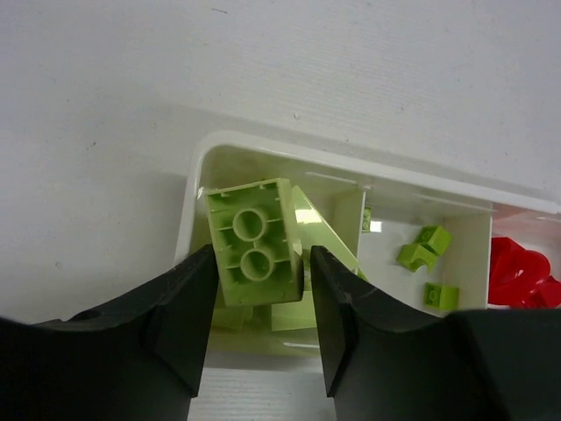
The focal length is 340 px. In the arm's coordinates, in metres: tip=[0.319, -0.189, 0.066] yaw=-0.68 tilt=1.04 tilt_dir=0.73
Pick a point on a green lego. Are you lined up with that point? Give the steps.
Green lego: pixel (252, 217)
Where the gripper would land if lowered straight down: (269, 252)
Gap right in the image ≈ -0.010 m
Gap up in the image ≈ 0.014 m
Image right, in the arm's axes = (cos(yaw), sin(yaw)) = (cos(-0.68), sin(-0.68)) = (0.778, -0.629)
Image up, in the arm's axes = (-sin(yaw), cos(yaw)) = (0.629, 0.778)
Move = gap right × image right + gap up × image up = -0.010 × (0.778, -0.629) + 0.014 × (0.629, 0.778) = (0.001, 0.017) m
Goal = tip + move = (0.319, -0.189) + (0.001, 0.017) = (0.320, -0.172) m
Length of the move = √(0.001² + 0.017²) = 0.017 m
Lined up (within 0.02 m)? 0.017 < 0.02, so yes
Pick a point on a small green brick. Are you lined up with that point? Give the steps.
Small green brick: pixel (435, 239)
Where the gripper would land if lowered straight down: (269, 252)
Gap right in the image ≈ 0.117 m
Gap up in the image ≈ 0.008 m
Image right, in the arm's axes = (cos(yaw), sin(yaw)) = (cos(-0.68), sin(-0.68)) = (0.778, -0.629)
Image up, in the arm's axes = (-sin(yaw), cos(yaw)) = (0.629, 0.778)
Move = gap right × image right + gap up × image up = 0.117 × (0.778, -0.629) + 0.008 × (0.629, 0.778) = (0.096, -0.067) m
Goal = tip + move = (0.319, -0.189) + (0.096, -0.067) = (0.415, -0.256) m
Length of the move = √(0.096² + (-0.067)²) = 0.117 m
Lined up (within 0.02 m)? 0.117 ≥ 0.02, so no
